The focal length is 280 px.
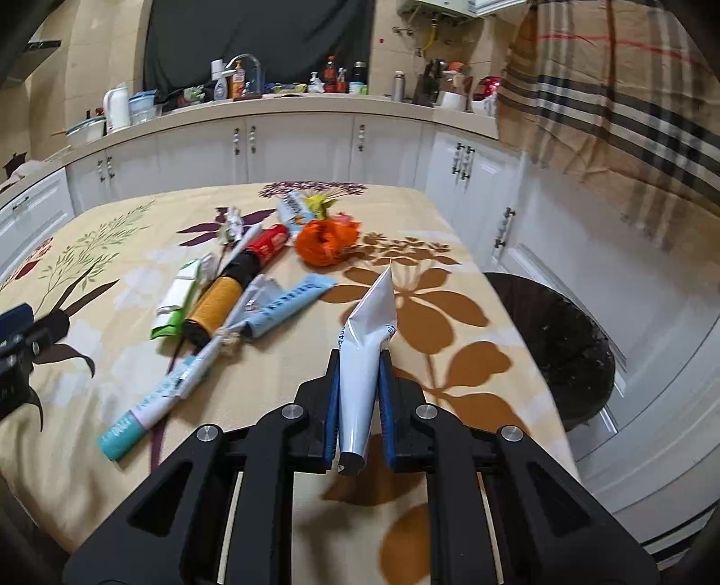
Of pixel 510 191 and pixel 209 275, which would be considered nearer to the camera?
pixel 209 275

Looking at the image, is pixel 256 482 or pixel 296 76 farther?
pixel 296 76

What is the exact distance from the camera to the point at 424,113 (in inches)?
37.80

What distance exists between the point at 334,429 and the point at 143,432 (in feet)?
0.39

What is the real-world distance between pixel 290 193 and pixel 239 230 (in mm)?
84

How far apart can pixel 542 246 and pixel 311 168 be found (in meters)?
0.92

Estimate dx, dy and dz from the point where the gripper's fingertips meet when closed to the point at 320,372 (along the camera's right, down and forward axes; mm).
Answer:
(-25, 12, 28)

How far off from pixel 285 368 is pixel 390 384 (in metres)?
0.09

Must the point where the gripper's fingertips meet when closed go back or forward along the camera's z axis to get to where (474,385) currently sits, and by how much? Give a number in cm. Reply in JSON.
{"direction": "forward", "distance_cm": 2.4}

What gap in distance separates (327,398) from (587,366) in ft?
1.32

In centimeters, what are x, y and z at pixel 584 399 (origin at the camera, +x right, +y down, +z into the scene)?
(29.7, 14.6, 25.7)

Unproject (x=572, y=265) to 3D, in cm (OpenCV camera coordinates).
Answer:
(43.2, -5.0, 44.5)

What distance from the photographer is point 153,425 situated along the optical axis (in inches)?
4.32

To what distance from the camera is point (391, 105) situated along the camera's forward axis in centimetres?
92.5

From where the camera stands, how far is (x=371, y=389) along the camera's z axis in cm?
10.2

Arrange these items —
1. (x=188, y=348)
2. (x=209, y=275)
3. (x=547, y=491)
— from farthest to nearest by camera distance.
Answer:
1. (x=209, y=275)
2. (x=188, y=348)
3. (x=547, y=491)

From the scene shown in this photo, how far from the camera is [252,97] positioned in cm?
90.1

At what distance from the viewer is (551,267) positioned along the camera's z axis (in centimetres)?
51.2

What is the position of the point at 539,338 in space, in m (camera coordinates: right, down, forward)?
(0.300, 0.082, 0.393)

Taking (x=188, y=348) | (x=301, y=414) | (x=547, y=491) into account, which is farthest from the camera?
(x=188, y=348)

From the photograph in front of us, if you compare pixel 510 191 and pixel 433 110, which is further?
pixel 433 110

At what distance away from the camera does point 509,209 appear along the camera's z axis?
0.61 metres

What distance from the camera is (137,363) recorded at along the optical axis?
0.460 ft

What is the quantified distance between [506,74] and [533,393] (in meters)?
0.65

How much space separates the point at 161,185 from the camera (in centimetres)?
95.9

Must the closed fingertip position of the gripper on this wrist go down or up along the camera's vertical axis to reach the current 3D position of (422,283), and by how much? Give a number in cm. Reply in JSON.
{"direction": "up", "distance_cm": 4.2}

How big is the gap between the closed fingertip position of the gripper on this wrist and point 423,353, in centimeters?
6.0
